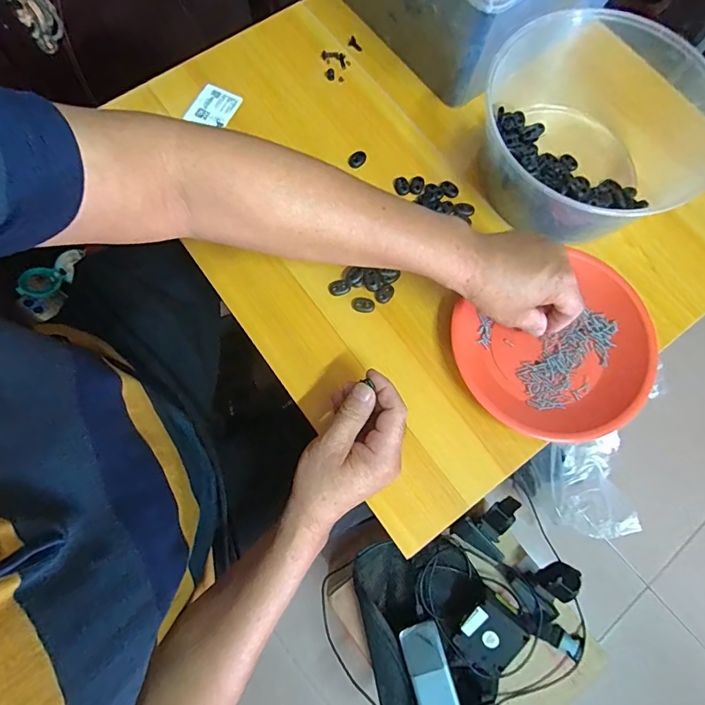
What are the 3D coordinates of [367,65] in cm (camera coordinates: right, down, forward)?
(1.8, -35.7, 54.9)

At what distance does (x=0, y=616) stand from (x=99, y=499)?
0.321 feet

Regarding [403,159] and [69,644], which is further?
[403,159]

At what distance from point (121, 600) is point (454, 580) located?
503mm

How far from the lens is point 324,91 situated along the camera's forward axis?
0.535 metres

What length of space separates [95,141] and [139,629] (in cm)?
29.2

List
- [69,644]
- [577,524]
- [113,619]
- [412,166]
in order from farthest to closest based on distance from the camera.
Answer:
[577,524], [412,166], [113,619], [69,644]

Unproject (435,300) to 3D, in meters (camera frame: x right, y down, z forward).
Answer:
(0.087, -0.055, 0.463)

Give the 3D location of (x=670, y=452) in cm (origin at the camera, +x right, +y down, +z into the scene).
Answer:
(76.2, 23.9, 105.3)

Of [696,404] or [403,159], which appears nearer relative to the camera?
[403,159]

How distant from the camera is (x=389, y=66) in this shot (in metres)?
0.552

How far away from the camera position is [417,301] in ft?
1.514

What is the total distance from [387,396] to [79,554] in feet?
0.760

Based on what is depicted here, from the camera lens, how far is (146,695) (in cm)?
33.3

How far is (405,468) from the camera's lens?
42.2 cm

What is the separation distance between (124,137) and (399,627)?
639mm

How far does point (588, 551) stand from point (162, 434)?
37.67 inches

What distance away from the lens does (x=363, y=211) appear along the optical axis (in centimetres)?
32.5

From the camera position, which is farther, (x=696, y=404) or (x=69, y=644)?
(x=696, y=404)

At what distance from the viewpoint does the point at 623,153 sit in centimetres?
50.5

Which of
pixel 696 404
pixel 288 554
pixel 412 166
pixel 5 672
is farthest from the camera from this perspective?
pixel 696 404

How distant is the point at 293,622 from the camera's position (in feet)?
2.972

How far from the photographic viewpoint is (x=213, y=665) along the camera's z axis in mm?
336
